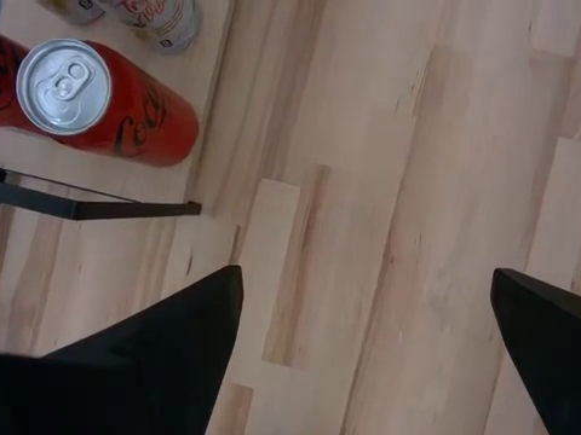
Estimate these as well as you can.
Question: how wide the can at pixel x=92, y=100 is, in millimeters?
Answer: 59 mm.

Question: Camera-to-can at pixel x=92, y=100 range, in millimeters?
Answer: 214 mm.

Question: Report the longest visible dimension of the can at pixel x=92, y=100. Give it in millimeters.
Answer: 122 mm.

